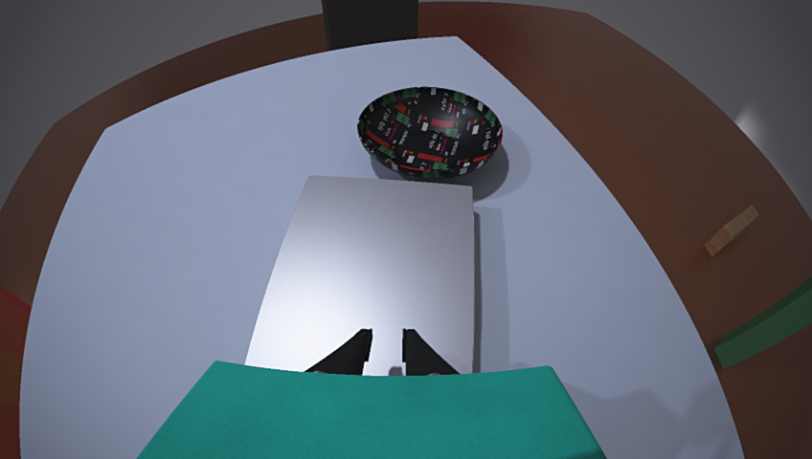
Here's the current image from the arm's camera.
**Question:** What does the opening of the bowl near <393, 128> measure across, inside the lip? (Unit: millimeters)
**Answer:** 133 millimeters

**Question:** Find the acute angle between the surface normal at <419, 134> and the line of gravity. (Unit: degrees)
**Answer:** 2 degrees

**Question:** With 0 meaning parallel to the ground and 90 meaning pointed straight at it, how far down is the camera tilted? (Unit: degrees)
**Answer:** 54 degrees

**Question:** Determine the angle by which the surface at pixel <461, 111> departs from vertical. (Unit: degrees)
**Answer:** 47 degrees

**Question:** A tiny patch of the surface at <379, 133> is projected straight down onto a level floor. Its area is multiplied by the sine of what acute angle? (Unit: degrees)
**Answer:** 57 degrees

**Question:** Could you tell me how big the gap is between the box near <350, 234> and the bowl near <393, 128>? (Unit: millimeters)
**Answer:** 6 millimeters

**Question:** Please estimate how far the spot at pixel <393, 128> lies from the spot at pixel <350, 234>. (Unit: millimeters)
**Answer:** 151 millimeters

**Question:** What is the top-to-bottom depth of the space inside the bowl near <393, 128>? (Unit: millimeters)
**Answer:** 33 millimeters

